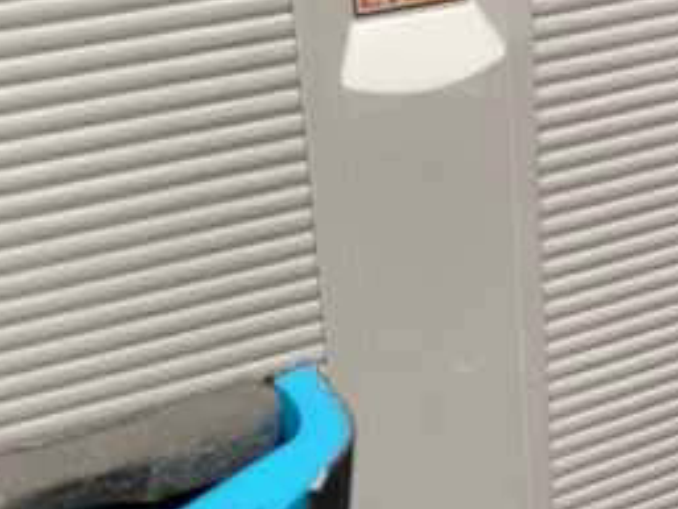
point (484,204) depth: 40 centimeters
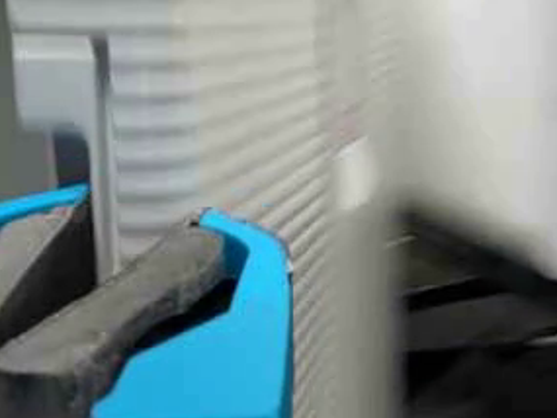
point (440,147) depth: 53 centimeters
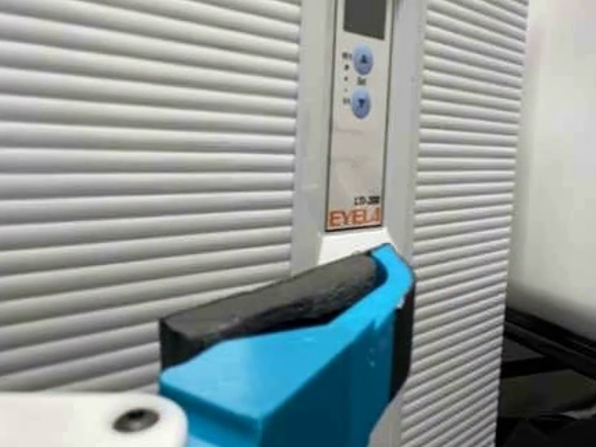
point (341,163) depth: 28 centimeters
